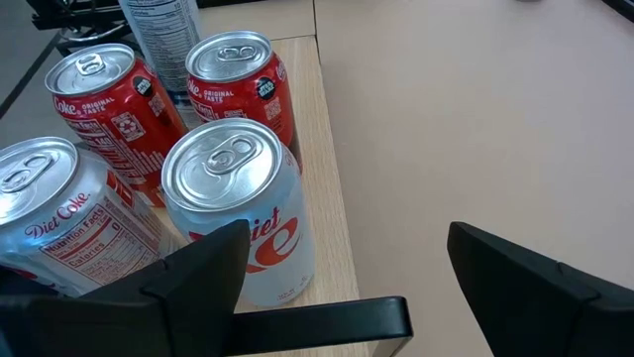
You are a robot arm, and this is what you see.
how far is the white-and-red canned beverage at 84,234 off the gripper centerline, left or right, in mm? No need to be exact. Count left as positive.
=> 130
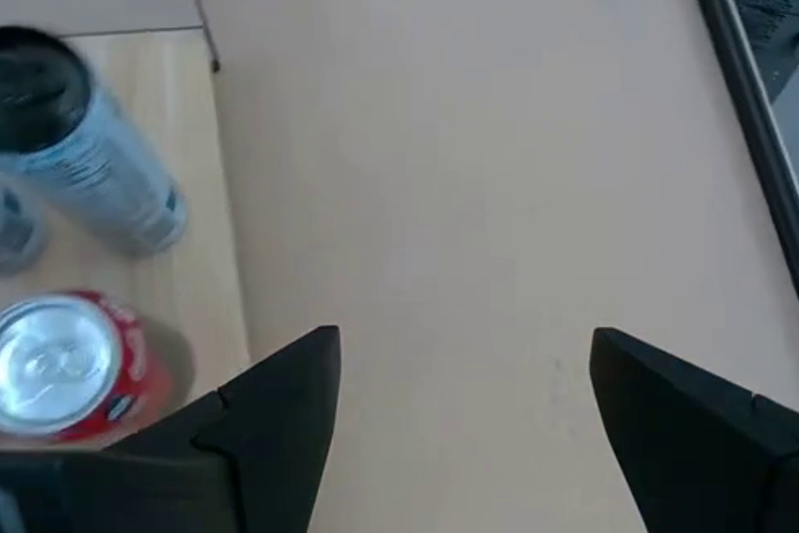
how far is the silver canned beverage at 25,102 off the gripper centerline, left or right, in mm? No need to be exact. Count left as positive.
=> 156
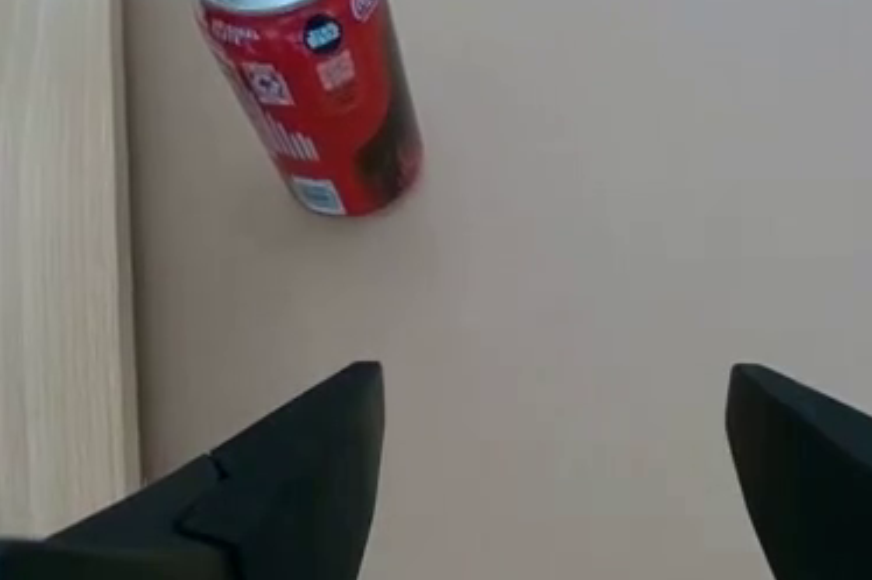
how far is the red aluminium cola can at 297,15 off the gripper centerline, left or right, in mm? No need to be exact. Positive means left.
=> 69
